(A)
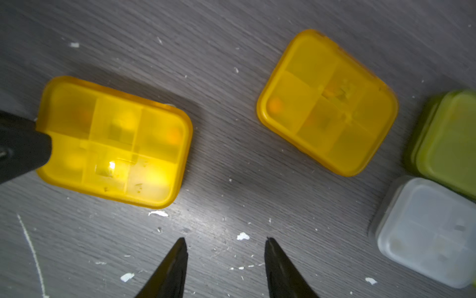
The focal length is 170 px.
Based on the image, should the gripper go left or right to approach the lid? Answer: Left.
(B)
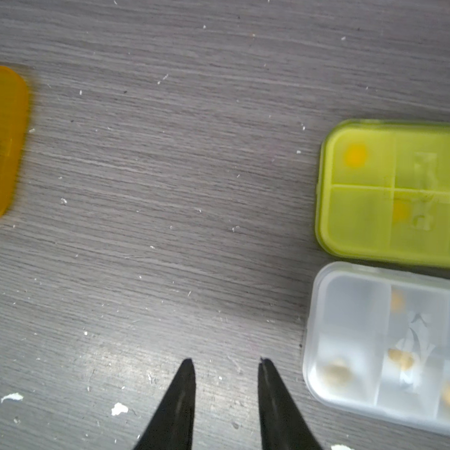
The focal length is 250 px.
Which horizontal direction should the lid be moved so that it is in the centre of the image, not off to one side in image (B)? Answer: Left.
